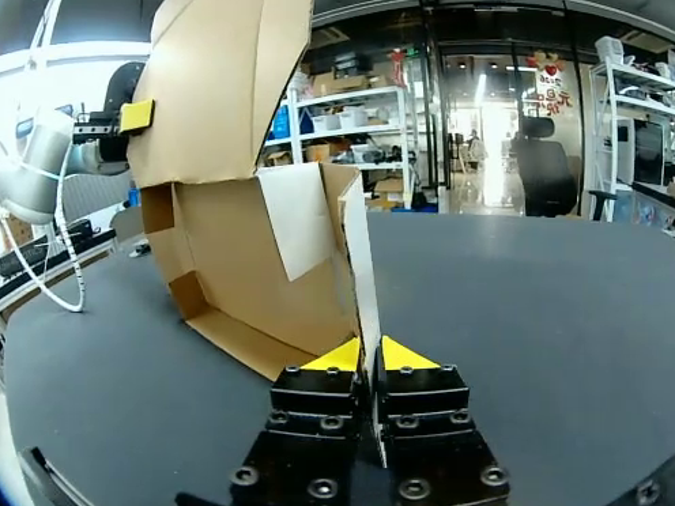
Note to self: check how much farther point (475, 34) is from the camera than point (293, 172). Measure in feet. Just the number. 6.7
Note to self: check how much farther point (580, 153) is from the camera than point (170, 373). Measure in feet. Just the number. 6.1
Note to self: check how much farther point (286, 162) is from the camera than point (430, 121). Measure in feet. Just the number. 2.5
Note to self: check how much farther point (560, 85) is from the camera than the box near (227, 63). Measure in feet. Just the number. 5.8
